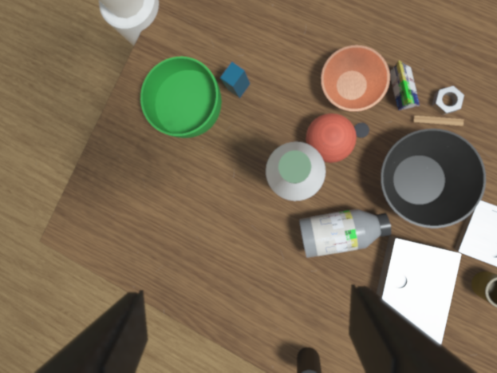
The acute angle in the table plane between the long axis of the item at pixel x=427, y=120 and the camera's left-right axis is 6°.
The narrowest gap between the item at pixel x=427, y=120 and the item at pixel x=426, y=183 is 4 centimeters.
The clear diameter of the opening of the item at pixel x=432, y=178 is 12 centimeters.
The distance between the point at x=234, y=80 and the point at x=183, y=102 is 11 centimeters.
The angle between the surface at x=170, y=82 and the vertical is 89°.
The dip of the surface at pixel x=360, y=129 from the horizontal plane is 0°.
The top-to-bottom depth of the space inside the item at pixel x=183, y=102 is 4 centimeters.
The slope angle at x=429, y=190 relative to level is 0°.
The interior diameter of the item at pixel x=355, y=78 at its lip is 8 centimeters.
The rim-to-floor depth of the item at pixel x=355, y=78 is 3 centimeters.
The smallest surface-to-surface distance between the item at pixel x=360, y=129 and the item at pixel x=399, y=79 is 5 centimeters.
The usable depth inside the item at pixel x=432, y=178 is 5 centimeters.
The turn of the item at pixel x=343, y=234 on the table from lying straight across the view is 11°.
